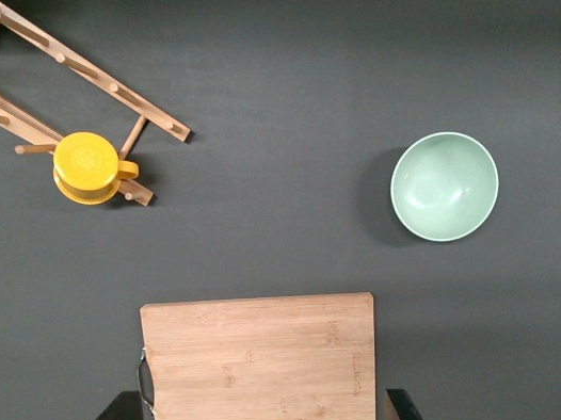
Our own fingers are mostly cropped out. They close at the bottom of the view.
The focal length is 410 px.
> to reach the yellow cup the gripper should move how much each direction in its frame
Seen from the gripper's frame, the fingertips reach the yellow cup by moving 21.5cm to the left, 13.6cm up and 30.9cm forward.
